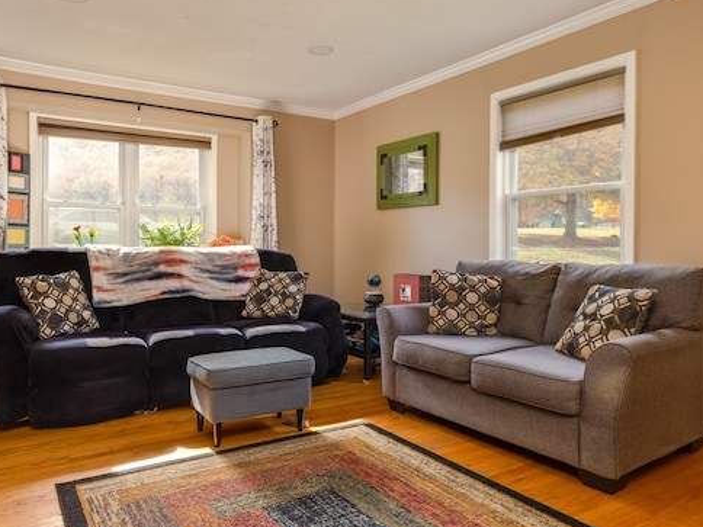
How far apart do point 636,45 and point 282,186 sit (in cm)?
333

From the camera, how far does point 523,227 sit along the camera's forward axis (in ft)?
13.5

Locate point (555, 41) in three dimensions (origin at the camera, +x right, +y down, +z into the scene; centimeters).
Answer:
(136, -149, 377)

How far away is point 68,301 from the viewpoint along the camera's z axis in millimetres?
3457

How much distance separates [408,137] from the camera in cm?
496

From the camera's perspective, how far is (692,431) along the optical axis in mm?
2786

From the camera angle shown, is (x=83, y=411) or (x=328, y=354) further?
(x=328, y=354)

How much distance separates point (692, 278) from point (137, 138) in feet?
14.2

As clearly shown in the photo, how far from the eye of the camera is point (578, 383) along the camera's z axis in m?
2.41

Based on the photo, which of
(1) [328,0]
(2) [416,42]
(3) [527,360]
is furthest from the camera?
(2) [416,42]

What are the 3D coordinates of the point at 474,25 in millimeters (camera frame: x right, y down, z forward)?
(796, -1558, 3651)

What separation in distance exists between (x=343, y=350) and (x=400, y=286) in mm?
793

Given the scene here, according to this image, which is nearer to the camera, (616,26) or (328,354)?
(616,26)

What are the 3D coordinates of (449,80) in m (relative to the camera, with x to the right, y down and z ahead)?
(0.80, -1.50, 4.55)

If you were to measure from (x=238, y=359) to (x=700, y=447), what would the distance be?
2478mm

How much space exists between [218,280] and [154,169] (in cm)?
154

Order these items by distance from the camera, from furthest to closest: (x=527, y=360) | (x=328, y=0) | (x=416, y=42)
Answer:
(x=416, y=42) > (x=328, y=0) > (x=527, y=360)

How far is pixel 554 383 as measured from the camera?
2.46m

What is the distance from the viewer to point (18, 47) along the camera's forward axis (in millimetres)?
3882

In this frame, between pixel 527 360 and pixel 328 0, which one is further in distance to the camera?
pixel 328 0

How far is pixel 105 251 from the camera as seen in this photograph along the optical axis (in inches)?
152

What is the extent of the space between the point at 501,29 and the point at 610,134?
3.27ft

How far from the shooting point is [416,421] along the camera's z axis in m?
3.28
